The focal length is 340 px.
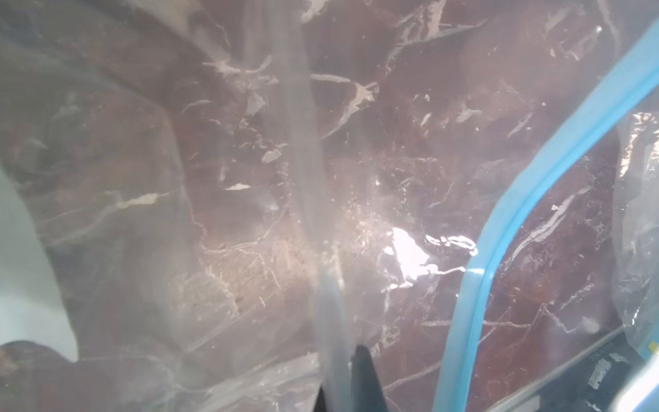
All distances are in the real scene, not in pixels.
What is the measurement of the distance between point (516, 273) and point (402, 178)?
6.76 inches

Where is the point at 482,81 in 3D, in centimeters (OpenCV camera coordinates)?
(12.2, -9.3, 25.5)

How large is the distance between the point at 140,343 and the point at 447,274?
23.5 centimetres

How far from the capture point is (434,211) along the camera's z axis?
0.277 m

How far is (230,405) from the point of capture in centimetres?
26.7

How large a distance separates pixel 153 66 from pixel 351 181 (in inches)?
5.42

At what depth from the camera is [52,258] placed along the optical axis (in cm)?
19.7

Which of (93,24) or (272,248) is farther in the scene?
(272,248)

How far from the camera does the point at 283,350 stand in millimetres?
268

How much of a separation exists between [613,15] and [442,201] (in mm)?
229

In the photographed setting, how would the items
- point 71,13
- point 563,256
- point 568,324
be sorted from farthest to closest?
point 568,324 → point 563,256 → point 71,13

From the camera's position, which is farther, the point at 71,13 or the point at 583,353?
the point at 583,353

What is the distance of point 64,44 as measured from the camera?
0.168 meters

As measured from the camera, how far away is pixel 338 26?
20.7 centimetres

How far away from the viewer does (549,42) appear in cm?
26.5

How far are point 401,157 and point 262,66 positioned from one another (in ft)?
0.383

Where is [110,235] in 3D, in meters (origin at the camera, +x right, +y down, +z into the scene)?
(-0.123, 0.014, 0.203)

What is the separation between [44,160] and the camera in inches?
7.15

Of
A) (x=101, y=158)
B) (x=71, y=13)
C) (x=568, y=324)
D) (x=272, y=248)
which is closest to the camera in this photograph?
(x=71, y=13)

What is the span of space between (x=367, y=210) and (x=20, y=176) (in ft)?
0.654

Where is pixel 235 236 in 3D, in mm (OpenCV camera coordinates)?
(-60, 17, 228)

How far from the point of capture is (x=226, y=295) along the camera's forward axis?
0.784 feet
